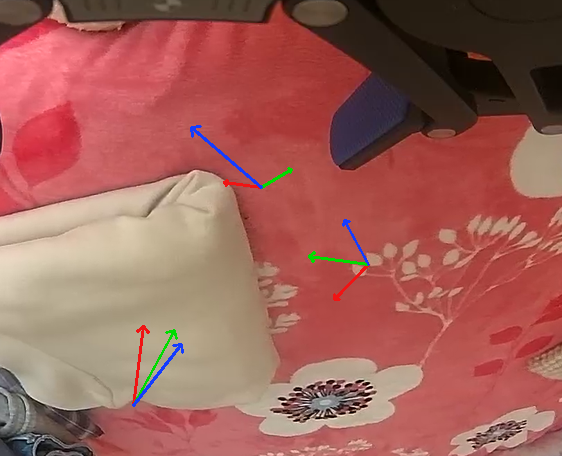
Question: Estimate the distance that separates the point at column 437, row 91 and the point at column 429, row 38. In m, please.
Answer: 0.02 meters

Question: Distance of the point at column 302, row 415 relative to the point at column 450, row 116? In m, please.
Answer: 0.64 meters

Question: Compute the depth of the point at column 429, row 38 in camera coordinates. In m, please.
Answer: 0.07 meters

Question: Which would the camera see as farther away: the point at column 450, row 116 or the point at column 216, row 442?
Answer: the point at column 216, row 442

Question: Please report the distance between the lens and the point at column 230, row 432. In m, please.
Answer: 0.70 meters

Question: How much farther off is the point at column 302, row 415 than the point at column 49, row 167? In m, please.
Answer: 0.39 meters

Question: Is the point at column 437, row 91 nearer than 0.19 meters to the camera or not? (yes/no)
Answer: yes

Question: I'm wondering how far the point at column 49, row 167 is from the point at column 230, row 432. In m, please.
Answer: 0.54 meters

